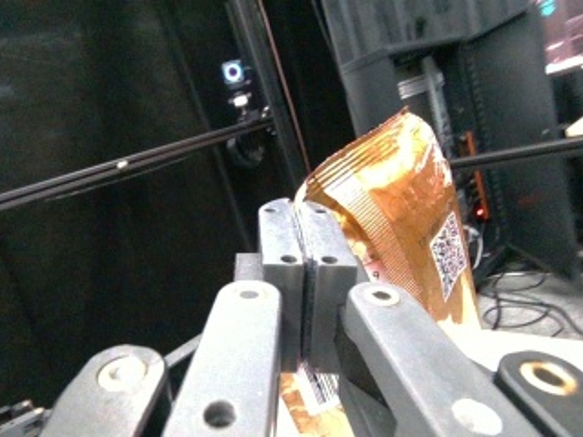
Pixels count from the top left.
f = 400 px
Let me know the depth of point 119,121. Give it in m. 1.171 meters
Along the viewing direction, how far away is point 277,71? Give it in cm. 150.4 centimeters
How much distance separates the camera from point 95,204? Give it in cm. 109.9 centimeters
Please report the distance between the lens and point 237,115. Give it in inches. 58.1 inches
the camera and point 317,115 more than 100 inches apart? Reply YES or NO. NO
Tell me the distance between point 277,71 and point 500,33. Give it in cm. 84.3 centimeters
